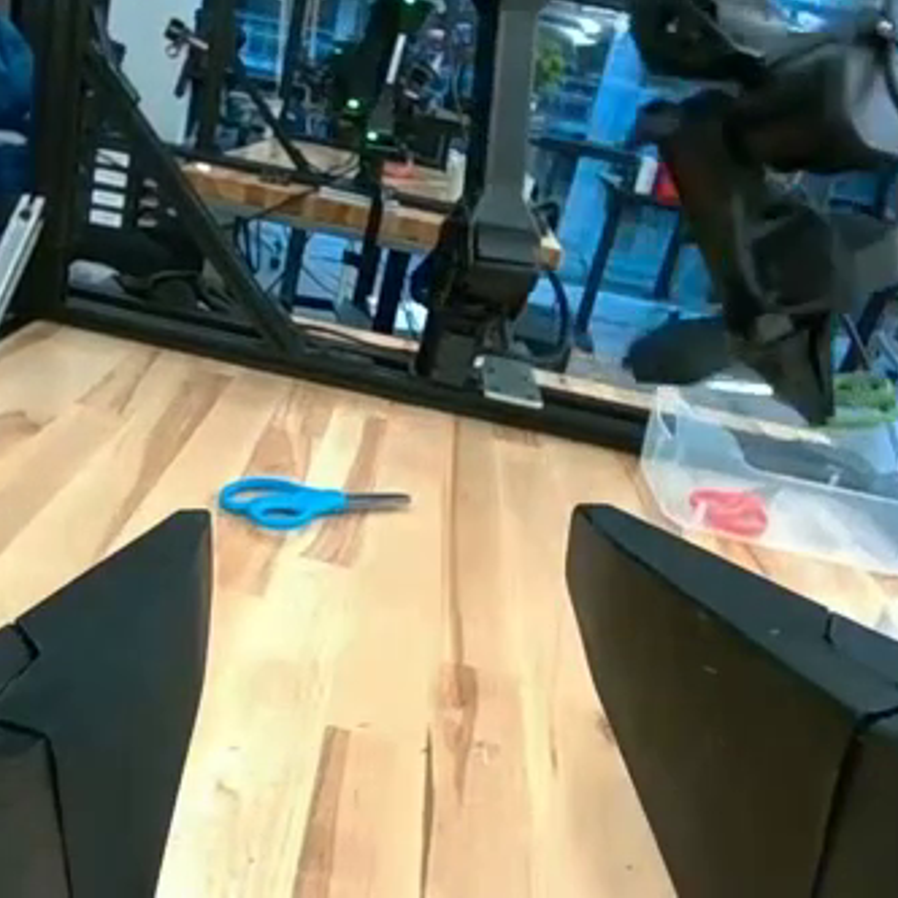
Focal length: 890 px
find the forward offset of the blue scissors from the fingertips along the approach axis
Answer in centimetres. Tell me briefly.
Around 38.7cm to go.
How much lateral travel brings the tool tip in line with the blue scissors? Answer in centimetres. Answer in a sentence.
It comes to 4.5cm left.
